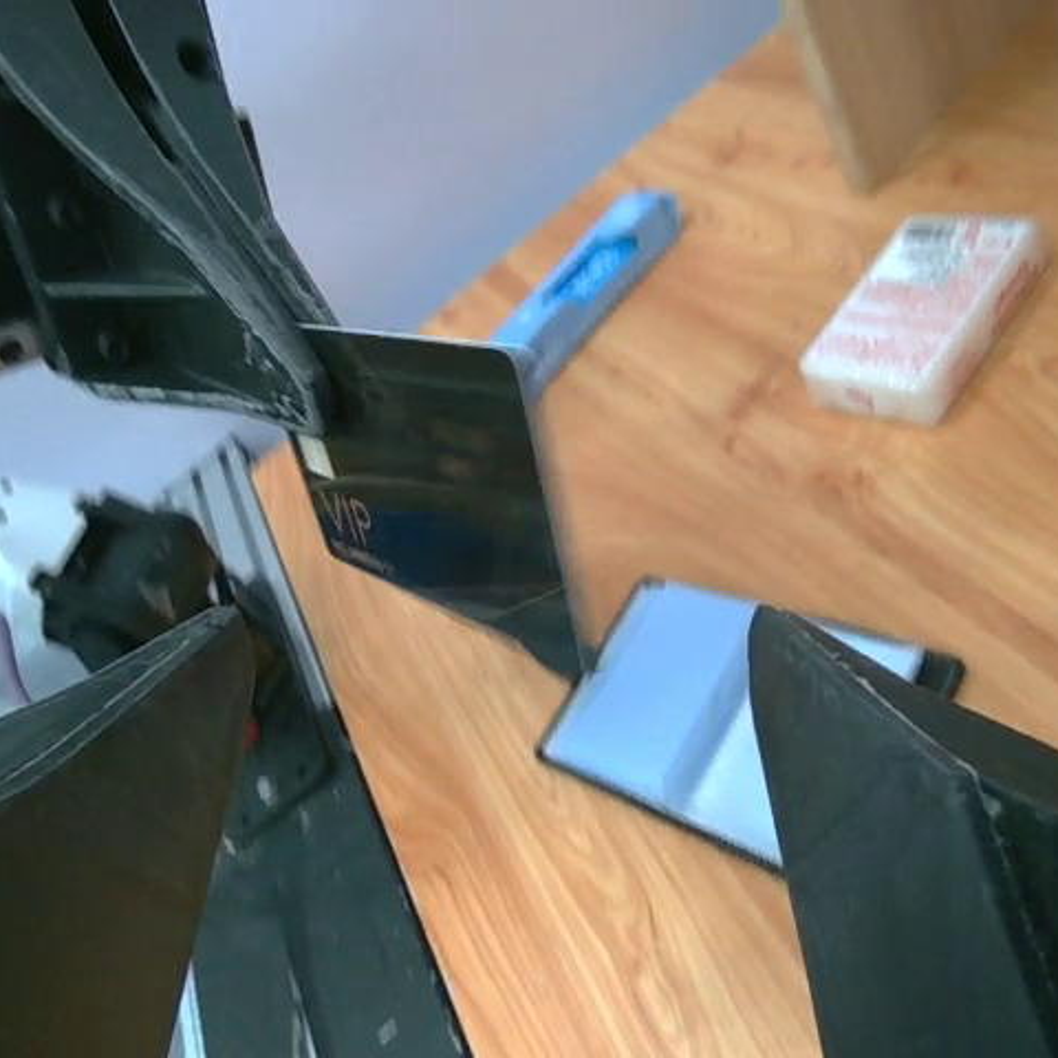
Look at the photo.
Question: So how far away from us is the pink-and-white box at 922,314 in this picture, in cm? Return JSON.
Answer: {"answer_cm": 43.8}

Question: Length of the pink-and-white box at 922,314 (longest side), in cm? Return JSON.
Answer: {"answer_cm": 11.6}

